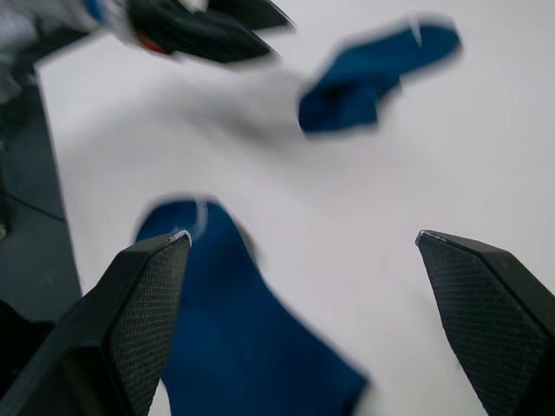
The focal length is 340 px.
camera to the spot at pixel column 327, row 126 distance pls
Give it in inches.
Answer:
11.3
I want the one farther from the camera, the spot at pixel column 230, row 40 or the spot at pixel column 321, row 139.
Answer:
spot at pixel column 321, row 139
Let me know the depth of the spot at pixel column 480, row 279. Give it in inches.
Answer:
2.8
